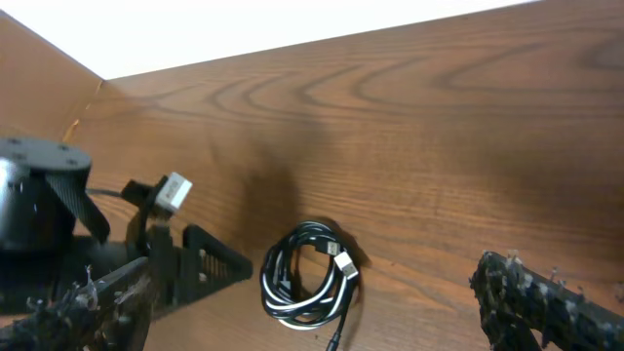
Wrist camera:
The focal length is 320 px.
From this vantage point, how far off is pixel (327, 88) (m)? 0.456 m
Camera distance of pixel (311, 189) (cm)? 39.2 cm
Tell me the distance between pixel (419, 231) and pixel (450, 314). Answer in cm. 7.7 cm
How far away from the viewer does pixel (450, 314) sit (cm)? 26.7 cm
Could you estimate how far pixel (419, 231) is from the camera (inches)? 12.2 in
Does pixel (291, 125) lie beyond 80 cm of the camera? no
